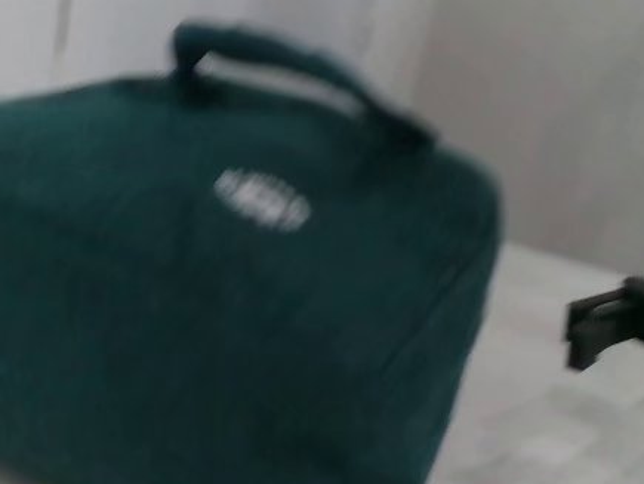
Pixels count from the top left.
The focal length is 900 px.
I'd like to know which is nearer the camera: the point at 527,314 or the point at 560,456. the point at 560,456
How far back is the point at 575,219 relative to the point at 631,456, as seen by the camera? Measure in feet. 4.0ft
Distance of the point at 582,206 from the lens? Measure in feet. 5.6ft
